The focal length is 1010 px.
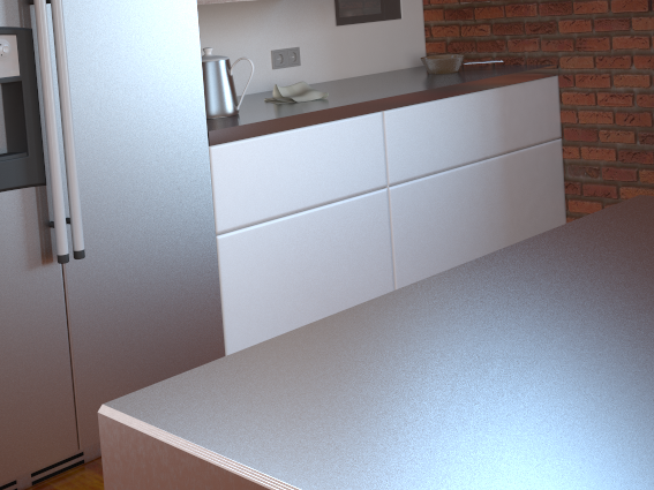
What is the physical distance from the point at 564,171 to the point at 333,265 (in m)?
1.50

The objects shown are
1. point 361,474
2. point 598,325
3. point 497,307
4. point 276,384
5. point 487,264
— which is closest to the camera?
point 361,474

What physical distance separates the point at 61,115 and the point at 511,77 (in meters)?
2.16

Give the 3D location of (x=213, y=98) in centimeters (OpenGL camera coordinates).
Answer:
(-38, 48, -334)

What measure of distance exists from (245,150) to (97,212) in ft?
1.87

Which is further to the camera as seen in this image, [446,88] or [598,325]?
[446,88]

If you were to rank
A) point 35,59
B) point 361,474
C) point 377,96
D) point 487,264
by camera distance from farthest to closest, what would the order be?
point 377,96 → point 35,59 → point 487,264 → point 361,474

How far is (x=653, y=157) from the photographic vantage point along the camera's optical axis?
423 centimetres

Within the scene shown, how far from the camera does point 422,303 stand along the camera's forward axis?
1188mm

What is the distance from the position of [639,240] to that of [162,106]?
1793 millimetres

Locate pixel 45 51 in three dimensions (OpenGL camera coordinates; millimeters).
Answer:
(-724, 492, -2537)

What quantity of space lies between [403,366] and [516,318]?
175mm

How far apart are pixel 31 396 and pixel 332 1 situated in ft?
7.69

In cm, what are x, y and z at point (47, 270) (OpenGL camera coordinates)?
(-74, -7, -271)

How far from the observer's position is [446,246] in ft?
13.1

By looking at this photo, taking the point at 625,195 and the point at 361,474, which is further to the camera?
the point at 625,195

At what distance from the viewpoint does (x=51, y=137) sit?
259 cm

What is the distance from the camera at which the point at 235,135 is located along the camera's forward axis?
313 cm

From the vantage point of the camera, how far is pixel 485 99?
13.3ft

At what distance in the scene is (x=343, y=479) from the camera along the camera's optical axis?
797 millimetres

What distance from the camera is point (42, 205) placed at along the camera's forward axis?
105 inches

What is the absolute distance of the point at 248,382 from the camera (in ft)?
3.25
